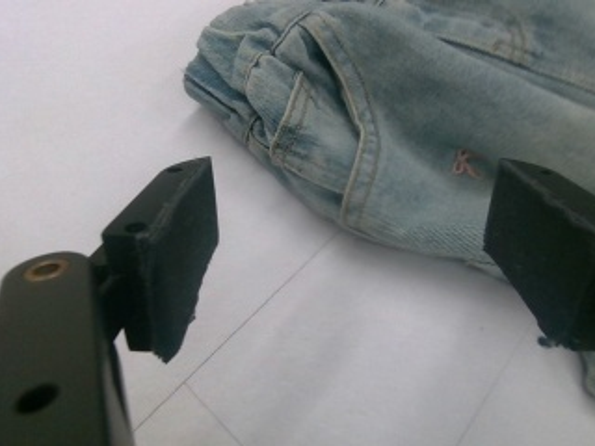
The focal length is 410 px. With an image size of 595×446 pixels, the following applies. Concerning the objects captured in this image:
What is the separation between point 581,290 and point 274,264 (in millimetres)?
126

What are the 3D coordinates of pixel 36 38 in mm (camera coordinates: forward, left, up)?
(248, 153, 109)

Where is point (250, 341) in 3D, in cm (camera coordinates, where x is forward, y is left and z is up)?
(16.6, 1.9, -4.8)

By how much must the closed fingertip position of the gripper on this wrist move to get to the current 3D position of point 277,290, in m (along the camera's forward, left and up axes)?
(0.070, 0.021, -0.034)

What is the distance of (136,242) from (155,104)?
0.172m

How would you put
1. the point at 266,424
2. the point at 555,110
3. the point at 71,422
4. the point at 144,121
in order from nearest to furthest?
1. the point at 71,422
2. the point at 266,424
3. the point at 555,110
4. the point at 144,121

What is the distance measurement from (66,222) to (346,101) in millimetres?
139

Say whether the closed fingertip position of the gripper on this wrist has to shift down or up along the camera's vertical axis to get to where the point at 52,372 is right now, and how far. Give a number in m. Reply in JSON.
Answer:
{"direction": "down", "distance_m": 0.025}

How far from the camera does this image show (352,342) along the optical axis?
0.166 m

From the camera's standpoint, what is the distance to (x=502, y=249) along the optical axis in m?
0.101

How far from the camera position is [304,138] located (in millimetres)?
184

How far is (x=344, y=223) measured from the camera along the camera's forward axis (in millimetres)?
181

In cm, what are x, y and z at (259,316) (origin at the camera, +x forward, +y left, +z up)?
(17.1, 1.6, -3.9)

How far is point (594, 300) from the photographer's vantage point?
7.4 centimetres

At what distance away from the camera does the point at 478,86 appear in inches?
7.06

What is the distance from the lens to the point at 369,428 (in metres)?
0.151

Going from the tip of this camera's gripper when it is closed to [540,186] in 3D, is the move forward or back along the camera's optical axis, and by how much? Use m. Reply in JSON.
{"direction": "back", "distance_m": 0.019}

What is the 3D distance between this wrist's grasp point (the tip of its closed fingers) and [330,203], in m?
0.078

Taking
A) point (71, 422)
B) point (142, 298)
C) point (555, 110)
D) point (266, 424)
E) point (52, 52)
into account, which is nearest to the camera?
point (71, 422)

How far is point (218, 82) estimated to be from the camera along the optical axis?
0.665 ft

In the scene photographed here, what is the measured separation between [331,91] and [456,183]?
0.074 metres

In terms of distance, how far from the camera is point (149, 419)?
0.497 ft

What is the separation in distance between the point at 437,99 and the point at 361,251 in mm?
80

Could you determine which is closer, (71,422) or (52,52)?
(71,422)

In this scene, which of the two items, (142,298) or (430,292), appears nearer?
(142,298)

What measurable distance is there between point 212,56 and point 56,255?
0.148 m

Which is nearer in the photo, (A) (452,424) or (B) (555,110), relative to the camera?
(A) (452,424)
